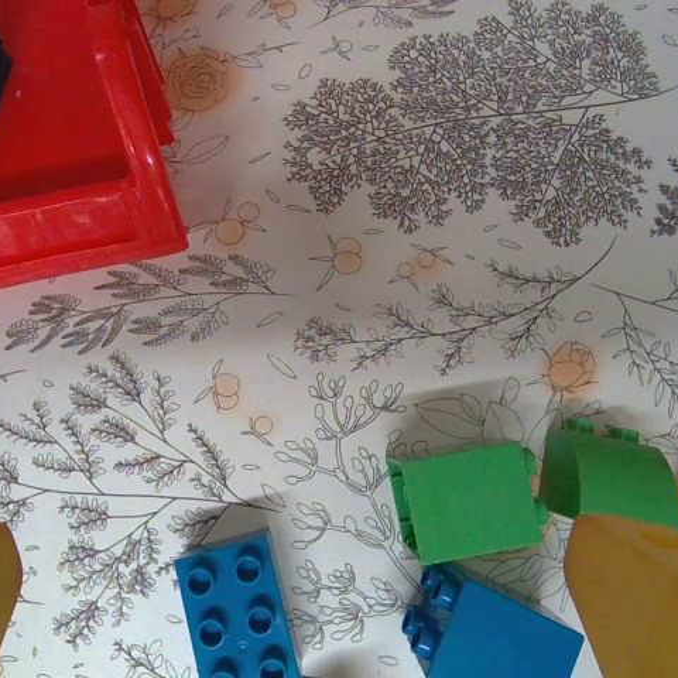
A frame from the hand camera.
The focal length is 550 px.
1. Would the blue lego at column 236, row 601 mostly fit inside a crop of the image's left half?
yes
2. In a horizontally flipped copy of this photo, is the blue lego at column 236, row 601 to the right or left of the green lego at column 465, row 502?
right
